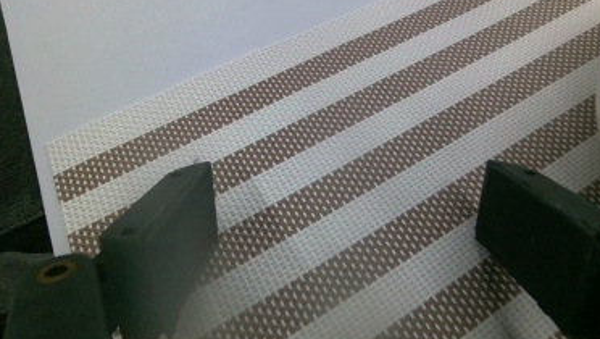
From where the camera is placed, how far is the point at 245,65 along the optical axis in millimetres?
135

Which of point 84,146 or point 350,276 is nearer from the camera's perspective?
point 350,276

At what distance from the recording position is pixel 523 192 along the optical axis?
0.231 feet

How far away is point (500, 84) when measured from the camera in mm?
125

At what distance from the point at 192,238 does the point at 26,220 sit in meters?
0.221

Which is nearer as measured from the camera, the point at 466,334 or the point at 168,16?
the point at 466,334

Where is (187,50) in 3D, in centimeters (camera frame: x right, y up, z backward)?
(-4.5, 4.8, -14.1)

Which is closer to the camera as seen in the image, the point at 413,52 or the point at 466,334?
the point at 466,334

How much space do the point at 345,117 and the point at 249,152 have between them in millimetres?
36

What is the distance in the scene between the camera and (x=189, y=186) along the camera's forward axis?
0.080 meters

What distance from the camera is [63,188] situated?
0.115 m

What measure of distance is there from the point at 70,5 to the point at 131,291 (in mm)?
152

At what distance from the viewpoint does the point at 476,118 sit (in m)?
0.119

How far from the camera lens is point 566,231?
61mm

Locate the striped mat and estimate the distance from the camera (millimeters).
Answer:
(362,168), 112 millimeters

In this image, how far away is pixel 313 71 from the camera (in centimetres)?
13.2

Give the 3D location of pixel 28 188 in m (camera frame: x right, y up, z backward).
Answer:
(-0.175, -0.012, -0.233)

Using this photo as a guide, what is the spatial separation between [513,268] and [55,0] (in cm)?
20.4
